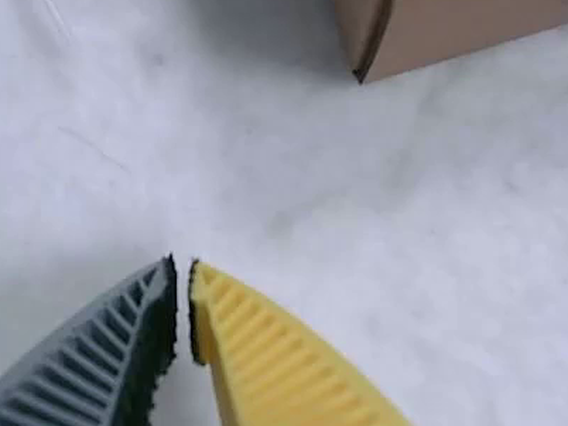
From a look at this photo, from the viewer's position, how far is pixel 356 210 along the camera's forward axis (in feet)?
0.613

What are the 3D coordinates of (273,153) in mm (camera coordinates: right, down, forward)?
(-3, -17, 187)

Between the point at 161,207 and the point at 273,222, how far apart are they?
3.3 cm

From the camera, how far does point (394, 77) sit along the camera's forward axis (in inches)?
7.48

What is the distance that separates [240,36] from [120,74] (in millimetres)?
38

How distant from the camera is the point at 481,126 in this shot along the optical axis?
0.188m

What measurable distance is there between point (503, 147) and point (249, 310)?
10.1 cm

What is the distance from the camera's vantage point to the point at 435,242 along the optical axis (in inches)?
7.33

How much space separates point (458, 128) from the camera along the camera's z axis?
0.616ft

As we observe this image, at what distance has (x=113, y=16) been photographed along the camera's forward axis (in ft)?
0.614

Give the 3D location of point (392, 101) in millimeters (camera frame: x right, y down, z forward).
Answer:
(31, -32, 188)

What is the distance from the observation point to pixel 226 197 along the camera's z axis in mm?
187

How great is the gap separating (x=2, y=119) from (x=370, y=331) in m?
0.125

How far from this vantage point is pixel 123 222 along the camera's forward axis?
186mm

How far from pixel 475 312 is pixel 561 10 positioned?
0.269ft

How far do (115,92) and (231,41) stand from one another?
0.125ft

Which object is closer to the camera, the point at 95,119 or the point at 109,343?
the point at 109,343

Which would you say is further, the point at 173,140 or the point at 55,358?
the point at 173,140

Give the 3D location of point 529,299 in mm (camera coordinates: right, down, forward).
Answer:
(66, 23, 185)

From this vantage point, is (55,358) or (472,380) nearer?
(55,358)

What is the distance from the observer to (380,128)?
0.616 ft
